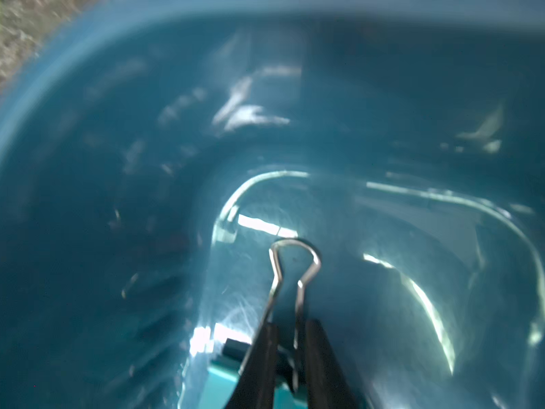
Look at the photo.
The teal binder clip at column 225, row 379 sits 10.0 cm from the camera.
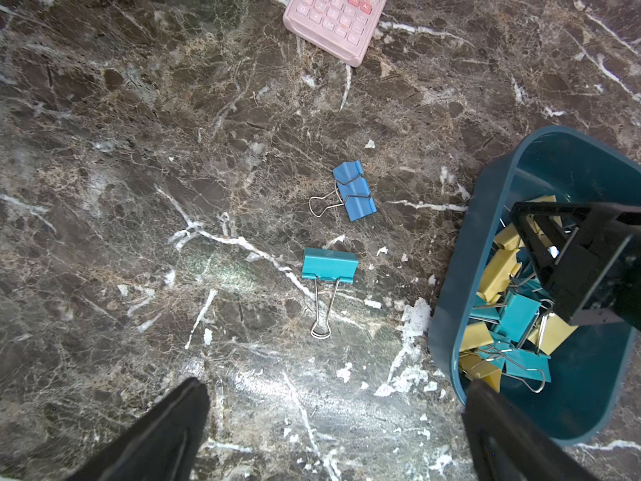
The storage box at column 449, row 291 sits 24.6 cm from the camera.
